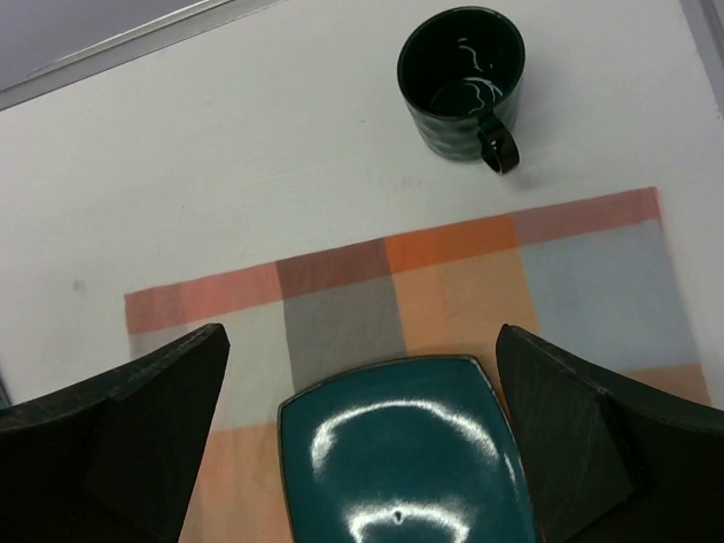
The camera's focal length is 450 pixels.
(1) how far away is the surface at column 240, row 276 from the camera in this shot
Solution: 0.425 m
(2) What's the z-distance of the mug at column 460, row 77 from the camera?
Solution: 0.385 m
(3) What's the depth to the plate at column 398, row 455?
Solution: 0.339 m
